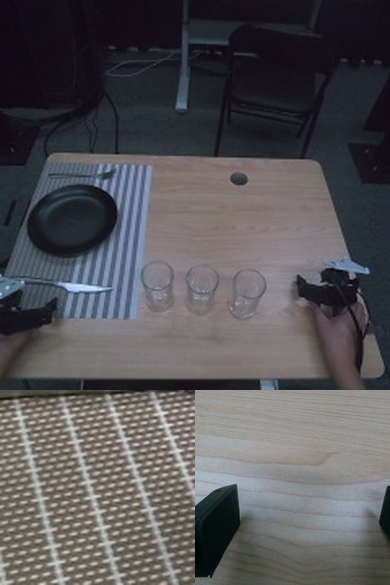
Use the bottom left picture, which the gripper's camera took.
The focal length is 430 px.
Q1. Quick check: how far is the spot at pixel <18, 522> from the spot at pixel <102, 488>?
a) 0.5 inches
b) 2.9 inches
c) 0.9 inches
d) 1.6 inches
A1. c

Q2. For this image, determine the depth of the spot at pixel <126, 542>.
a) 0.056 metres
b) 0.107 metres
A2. b

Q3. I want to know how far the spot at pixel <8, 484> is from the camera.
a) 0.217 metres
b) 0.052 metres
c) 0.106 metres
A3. c

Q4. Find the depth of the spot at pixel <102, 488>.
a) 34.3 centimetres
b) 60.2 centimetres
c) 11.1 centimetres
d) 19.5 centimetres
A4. c

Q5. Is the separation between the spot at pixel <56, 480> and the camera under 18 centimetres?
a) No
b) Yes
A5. b

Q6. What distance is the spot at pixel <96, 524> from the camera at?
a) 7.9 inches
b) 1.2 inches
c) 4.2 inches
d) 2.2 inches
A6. c

